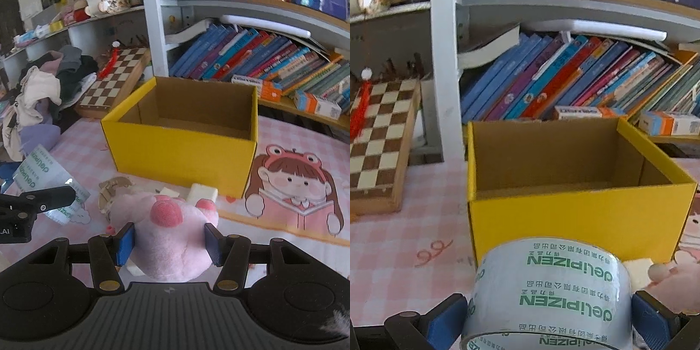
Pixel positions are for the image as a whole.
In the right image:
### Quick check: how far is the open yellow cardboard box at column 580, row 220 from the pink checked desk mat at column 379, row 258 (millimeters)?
Approximately 260 millimeters.

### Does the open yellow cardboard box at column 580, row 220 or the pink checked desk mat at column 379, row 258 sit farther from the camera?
The pink checked desk mat.

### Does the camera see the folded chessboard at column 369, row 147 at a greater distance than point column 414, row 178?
No.

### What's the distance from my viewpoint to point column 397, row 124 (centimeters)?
Approximately 50.7 centimeters.

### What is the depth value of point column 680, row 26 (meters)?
Approximately 0.720 meters.

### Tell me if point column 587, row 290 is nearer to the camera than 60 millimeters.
No.

